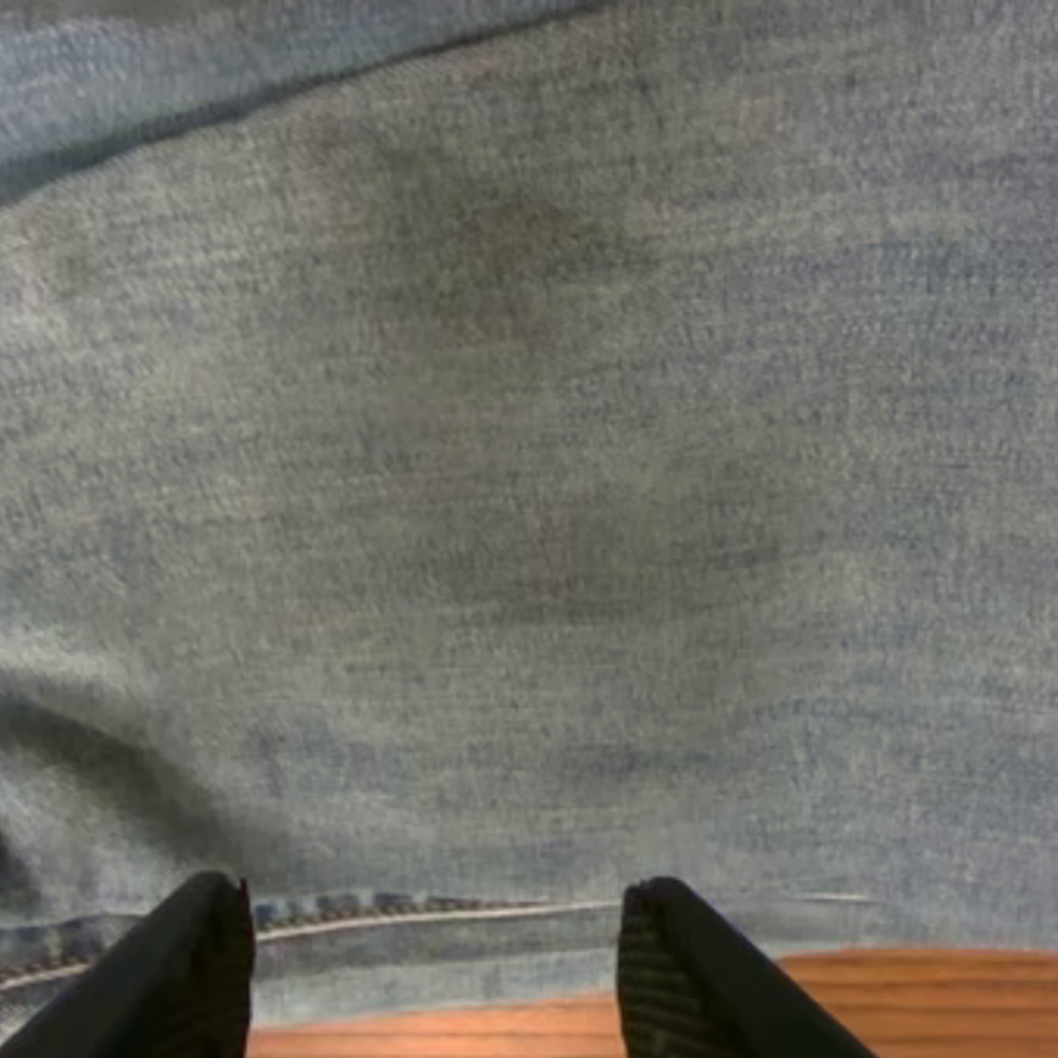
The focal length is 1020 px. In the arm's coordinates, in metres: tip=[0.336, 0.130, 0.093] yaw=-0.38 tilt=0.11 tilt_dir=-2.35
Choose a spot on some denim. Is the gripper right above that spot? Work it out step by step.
Denim: at (666, 441)
Going straight down, the gripper lands at: (458, 468)
Offset right in the picture: about 0.036 m
Offset up in the picture: about 0.006 m
Picture right, in the arm's axes = (cos(yaw), sin(yaw)) = (cos(-0.38), sin(-0.38)) = (0.929, -0.371)
Picture up, in the arm's axes = (-sin(yaw), cos(yaw)) = (0.371, 0.929)
Move = offset right * picture right + offset up * picture up = 0.036 * (0.929, -0.371) + 0.006 * (0.371, 0.929) = (0.036, -0.008) m
New position = tip + move = (0.336, 0.130) + (0.036, -0.008) = (0.372, 0.122) m
Distance to move = sqrt(0.036^2 + (-0.008)^2) = 0.037 m
Lined up (within 0.02 m)? 0.037 >= 0.02, so no
